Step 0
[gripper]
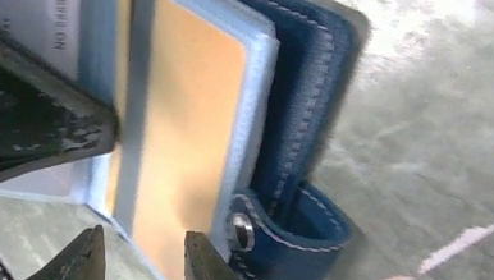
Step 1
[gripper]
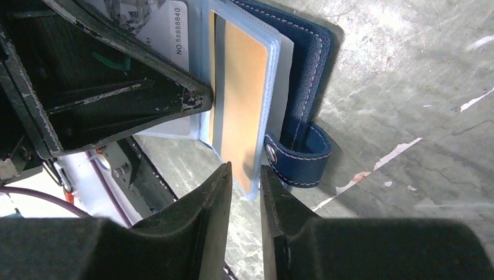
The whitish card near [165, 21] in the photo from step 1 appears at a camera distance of 15.2 cm.
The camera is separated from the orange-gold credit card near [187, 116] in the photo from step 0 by 14.6 cm.
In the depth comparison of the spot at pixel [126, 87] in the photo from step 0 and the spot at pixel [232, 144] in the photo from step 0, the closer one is the spot at pixel [232, 144] in the photo from step 0.
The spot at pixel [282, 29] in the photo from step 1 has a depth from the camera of 12.1 cm.
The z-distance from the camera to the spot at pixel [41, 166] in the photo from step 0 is 16.2 cm.
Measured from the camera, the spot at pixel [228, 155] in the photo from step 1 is 17.3 cm away.
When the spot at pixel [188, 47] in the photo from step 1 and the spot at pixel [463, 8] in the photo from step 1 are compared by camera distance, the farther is the spot at pixel [188, 47] in the photo from step 1.
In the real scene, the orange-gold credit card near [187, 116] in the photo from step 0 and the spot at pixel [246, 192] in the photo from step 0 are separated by 2.5 cm, point to point.
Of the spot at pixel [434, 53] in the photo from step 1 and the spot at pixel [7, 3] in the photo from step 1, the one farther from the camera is the spot at pixel [7, 3] in the photo from step 1.
